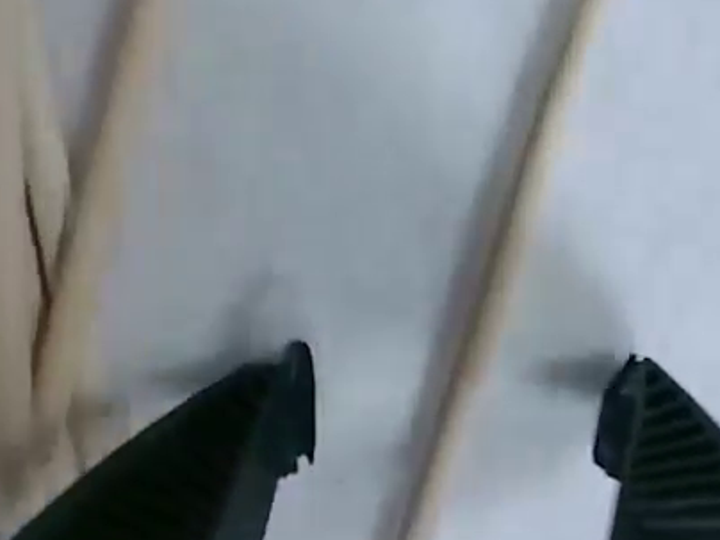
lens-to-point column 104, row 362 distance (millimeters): 134
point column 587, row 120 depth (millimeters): 132
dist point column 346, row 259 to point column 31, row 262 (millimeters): 50
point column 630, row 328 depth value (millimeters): 142
